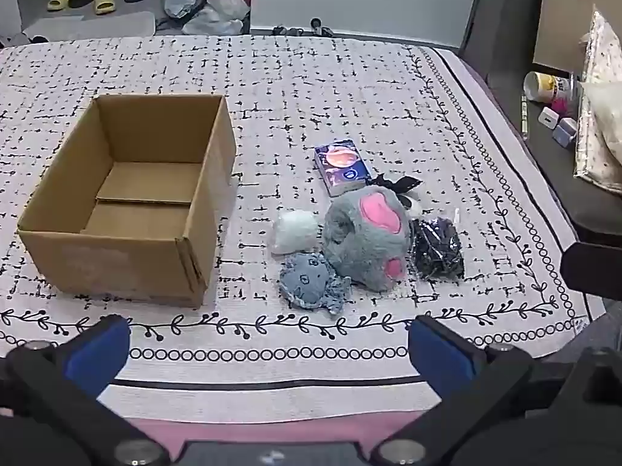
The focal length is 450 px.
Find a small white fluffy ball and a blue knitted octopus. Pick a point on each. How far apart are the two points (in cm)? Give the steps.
Small white fluffy ball: pixel (296, 230), depth ≈ 44.4 cm
Blue knitted octopus: pixel (310, 281), depth ≈ 42.4 cm
Offset in the image plane ≈ 4.9 cm
Depth offset = 44.4 - 42.4 = 2.0 cm
Total distance = sqrt(offset in the image plane^2 + depth offset^2) = sqrt(4.9^2 + 2.0^2) = 5.3 cm
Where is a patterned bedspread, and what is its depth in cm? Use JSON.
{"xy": [337, 99], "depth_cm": 69.2}
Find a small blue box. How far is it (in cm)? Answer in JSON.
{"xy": [343, 165], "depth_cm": 55.0}
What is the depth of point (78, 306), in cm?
41.1
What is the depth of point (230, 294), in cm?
42.4
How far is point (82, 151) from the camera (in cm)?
45.9
